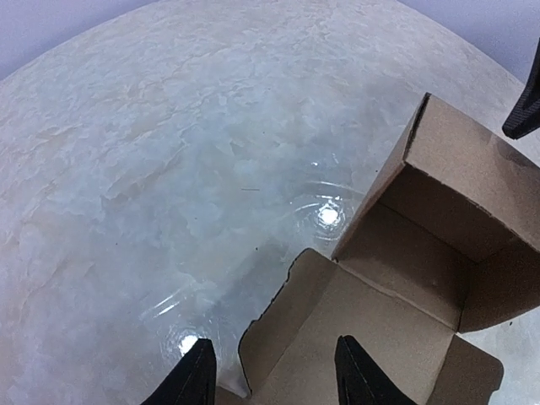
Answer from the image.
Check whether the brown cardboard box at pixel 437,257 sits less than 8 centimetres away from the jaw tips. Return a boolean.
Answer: False
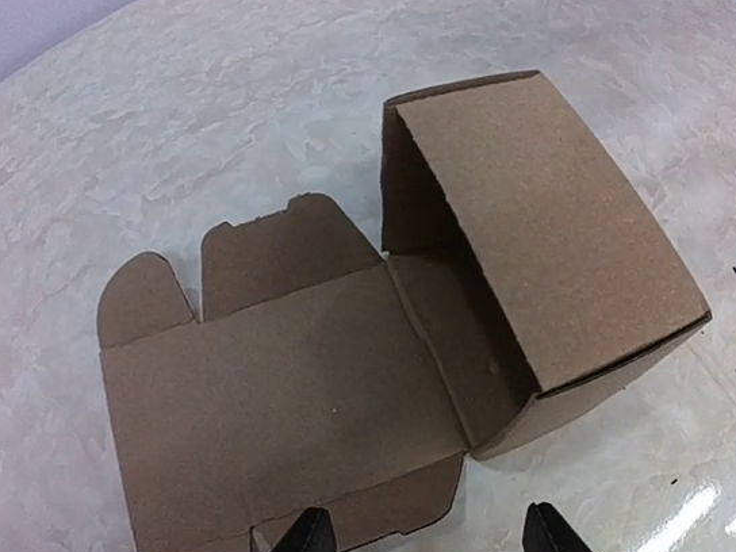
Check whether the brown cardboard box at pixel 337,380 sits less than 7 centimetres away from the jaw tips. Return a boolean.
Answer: False
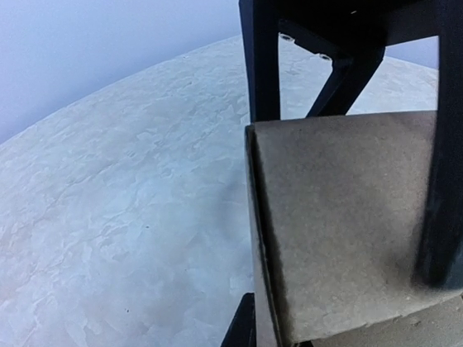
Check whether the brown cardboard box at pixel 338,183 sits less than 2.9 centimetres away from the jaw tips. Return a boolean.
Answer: False
